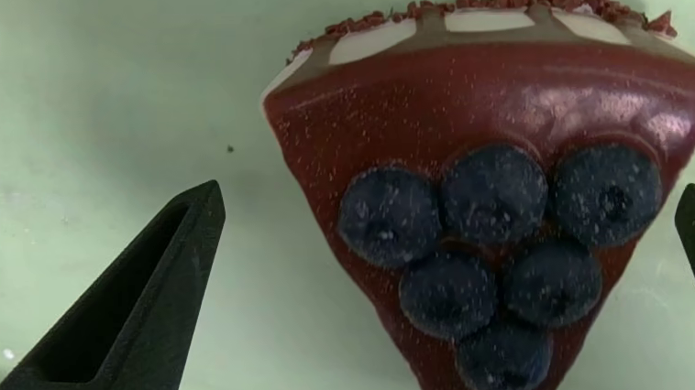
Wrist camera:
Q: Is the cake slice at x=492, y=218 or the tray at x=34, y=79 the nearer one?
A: The cake slice.
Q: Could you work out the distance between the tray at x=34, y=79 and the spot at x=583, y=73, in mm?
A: Around 119 mm.
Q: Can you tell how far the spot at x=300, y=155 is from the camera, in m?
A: Around 0.09 m.
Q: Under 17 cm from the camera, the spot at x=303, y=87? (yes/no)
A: Yes.
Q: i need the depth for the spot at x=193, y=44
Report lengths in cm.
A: Around 13 cm.
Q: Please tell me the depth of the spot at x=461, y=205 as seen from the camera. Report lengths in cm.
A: Around 9 cm.
